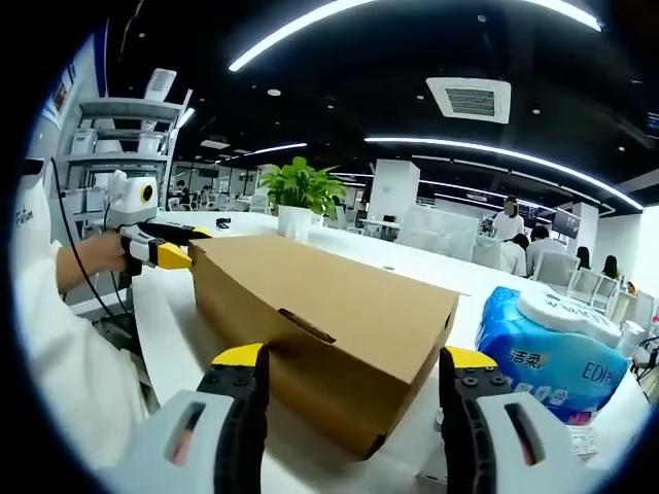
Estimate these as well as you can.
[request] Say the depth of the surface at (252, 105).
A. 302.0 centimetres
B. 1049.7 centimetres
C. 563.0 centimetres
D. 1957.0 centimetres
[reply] A
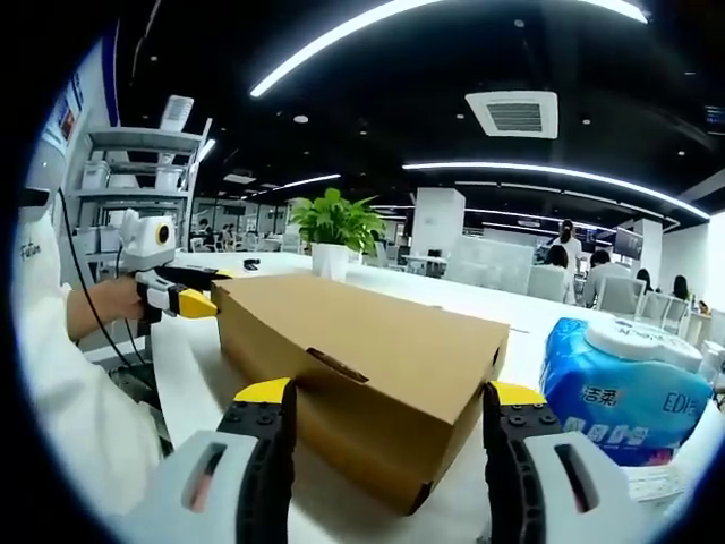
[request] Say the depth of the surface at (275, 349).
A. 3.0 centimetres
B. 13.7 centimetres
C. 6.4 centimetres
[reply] B
